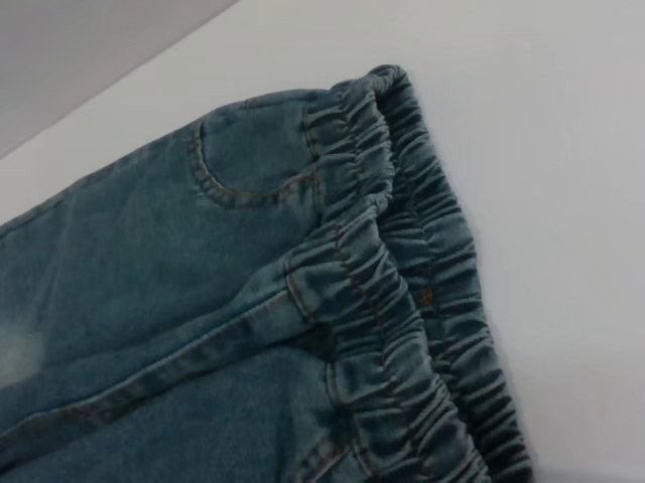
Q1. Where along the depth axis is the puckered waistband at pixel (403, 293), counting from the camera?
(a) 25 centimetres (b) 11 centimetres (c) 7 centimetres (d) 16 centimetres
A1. a

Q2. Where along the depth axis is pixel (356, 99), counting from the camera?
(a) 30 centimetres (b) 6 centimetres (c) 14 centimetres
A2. a

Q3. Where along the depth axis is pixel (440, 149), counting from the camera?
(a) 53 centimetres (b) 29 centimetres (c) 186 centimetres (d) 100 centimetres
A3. b

